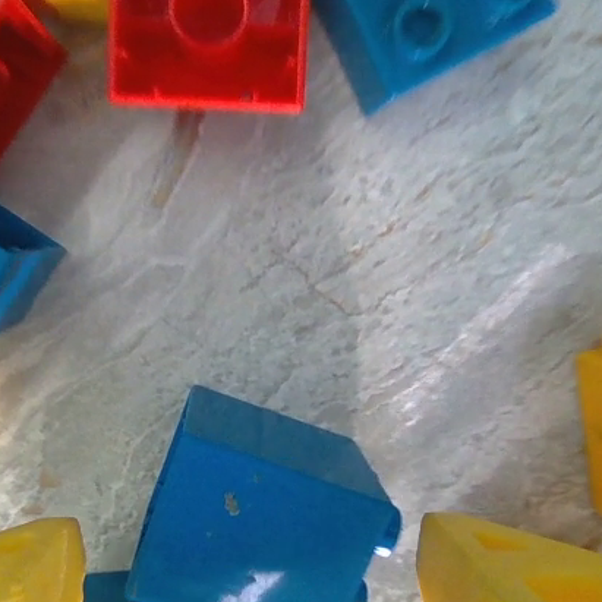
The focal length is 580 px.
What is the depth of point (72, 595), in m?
0.088
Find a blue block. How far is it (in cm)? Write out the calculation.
Pixel: (270, 514)
Edges: (156, 490), (368, 562)
Span in the image = √((368 − 156)² + (562 − 490)²) = 224 px
Physical span ≈ 3.8 cm
Distance = focal length × physical span ÷ span in the image = 580 × 3.8 ÷ 224 = 9.8 cm
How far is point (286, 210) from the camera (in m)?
0.119
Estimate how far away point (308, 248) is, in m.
0.120
